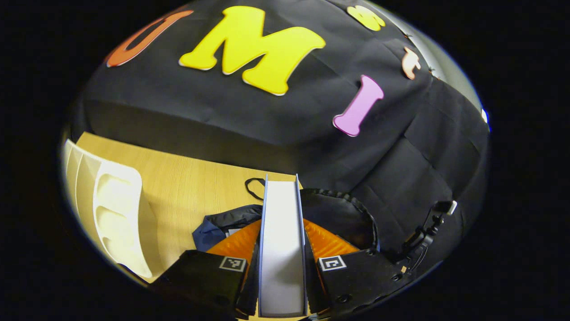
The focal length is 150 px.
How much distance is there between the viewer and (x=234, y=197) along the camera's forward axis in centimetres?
45.4

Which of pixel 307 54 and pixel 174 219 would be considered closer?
pixel 174 219

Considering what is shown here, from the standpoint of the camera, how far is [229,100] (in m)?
0.367

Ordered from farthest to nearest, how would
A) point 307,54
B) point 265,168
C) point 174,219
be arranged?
point 265,168
point 307,54
point 174,219

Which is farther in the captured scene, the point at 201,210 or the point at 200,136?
the point at 200,136

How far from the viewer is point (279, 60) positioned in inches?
12.80

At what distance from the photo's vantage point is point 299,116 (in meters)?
0.487

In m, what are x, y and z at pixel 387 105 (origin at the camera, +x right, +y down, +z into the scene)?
(0.452, -0.278, 0.473)

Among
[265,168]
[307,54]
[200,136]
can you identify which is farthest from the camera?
[265,168]

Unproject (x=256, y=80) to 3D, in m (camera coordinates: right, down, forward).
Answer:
(-0.082, -0.263, 0.350)

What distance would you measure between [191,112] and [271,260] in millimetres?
446

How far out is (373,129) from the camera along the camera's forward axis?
21.32 inches

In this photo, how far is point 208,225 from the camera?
0.290 meters

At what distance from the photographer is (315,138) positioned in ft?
1.820

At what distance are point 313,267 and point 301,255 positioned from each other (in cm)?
2.5

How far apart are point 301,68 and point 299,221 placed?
0.459 metres

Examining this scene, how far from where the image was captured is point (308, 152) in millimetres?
592

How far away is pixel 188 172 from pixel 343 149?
0.620 metres

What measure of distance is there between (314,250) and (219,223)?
314mm

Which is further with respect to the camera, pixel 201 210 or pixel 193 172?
pixel 193 172

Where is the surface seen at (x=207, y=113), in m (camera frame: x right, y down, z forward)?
(-0.232, -0.160, 0.369)

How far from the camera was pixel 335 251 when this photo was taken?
78 millimetres
